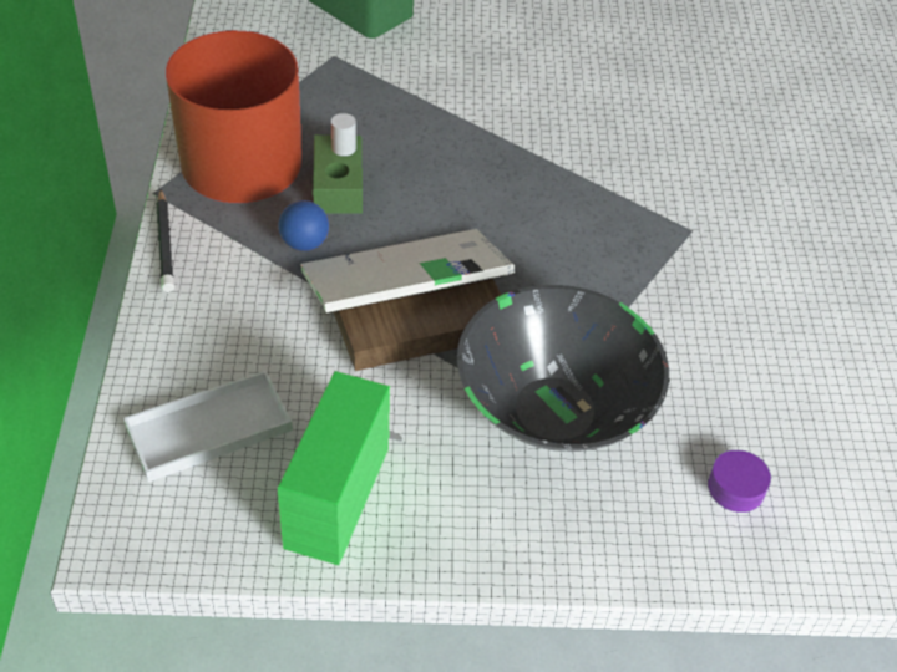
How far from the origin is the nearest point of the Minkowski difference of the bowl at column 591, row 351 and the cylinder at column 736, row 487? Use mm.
62 millimeters.
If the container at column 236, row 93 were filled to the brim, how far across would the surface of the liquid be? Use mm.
108 millimeters.
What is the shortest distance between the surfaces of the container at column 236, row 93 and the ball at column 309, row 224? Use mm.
45 millimeters.
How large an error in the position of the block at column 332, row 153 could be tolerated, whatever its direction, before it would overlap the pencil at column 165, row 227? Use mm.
125 millimeters.
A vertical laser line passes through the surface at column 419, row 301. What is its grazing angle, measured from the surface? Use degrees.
90 degrees.
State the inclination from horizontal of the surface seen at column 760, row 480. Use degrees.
0 degrees.
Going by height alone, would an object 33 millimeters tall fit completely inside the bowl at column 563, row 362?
Yes.
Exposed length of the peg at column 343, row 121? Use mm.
30 millimeters.
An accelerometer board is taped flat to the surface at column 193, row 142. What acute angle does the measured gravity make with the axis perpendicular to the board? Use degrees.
89 degrees.
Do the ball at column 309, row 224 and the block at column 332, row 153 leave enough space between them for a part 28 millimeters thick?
No.
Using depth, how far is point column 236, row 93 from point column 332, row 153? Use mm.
116 millimeters.
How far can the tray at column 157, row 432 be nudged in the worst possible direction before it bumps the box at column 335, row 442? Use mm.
33 millimeters.
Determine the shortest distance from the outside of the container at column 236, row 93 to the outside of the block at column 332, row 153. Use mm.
12 millimeters.
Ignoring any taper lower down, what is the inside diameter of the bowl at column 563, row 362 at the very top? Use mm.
150 millimeters.
